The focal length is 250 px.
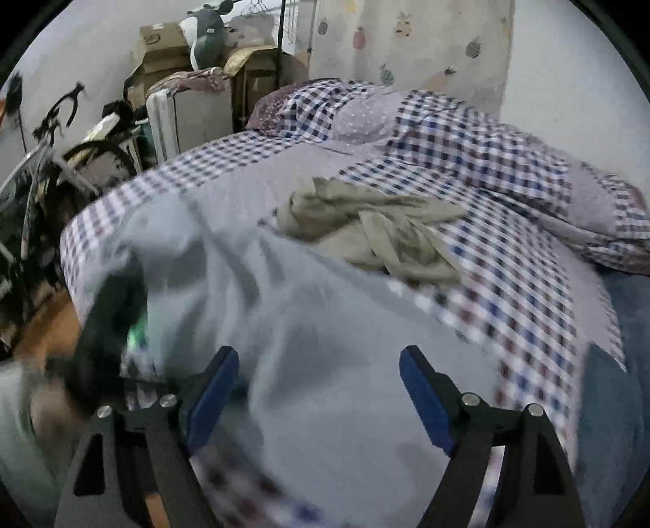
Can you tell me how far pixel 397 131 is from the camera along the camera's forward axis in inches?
26.60

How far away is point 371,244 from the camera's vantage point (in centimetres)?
39.0

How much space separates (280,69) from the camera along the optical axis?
110.7 cm

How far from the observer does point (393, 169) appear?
2.214ft

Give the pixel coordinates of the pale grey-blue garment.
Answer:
(325, 325)

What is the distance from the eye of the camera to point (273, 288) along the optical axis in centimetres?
28.2

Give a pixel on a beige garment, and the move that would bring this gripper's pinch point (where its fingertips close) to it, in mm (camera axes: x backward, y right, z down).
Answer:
(374, 228), offset (-269, 86, -124)

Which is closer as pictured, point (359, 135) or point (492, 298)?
point (492, 298)

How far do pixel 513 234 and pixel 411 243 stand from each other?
382mm

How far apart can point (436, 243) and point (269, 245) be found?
283 mm

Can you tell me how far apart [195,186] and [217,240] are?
0.356m

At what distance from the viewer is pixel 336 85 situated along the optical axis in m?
0.809

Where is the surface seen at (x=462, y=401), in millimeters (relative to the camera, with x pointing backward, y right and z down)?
(-70, 49, 42)

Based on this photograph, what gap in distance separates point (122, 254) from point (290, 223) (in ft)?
0.897

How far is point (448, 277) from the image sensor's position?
0.366m

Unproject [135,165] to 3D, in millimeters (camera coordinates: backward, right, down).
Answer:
(-1124, -1161, -730)

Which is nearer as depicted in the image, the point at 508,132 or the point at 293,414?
the point at 293,414

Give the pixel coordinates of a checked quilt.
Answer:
(508,163)

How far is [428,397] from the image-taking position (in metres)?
0.081
